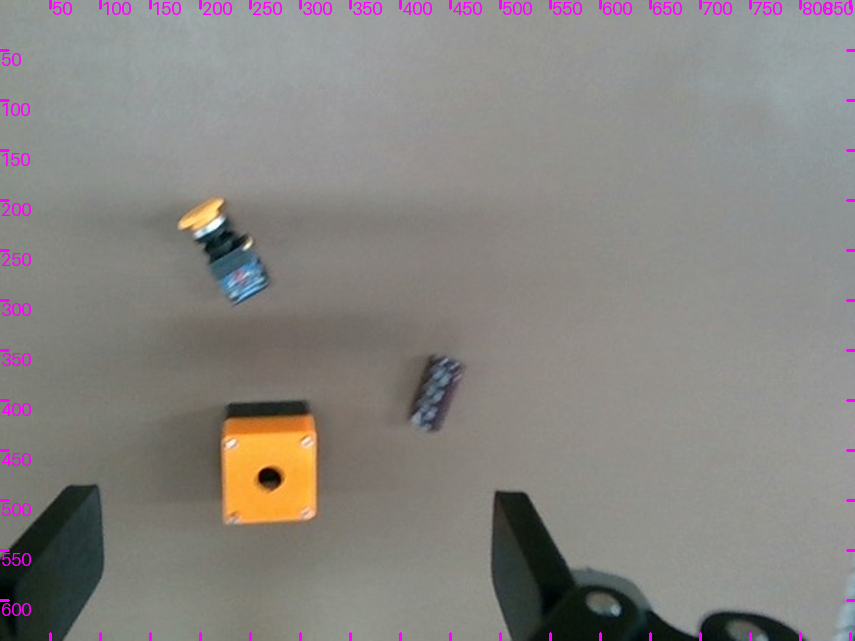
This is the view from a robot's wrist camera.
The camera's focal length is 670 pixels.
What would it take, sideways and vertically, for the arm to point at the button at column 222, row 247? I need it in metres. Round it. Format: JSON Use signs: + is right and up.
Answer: {"right_m": -0.08, "up_m": 0.03}
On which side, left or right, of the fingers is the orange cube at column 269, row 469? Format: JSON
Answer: {"result": "left"}
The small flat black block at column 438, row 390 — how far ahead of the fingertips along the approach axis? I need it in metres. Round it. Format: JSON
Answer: {"result_m": 0.40}
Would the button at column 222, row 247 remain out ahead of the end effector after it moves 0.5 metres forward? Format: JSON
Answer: {"result": false}
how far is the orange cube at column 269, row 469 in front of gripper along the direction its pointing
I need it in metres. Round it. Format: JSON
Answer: {"result_m": 0.37}
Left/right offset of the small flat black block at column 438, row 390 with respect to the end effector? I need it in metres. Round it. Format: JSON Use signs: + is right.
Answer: {"right_m": 0.09}
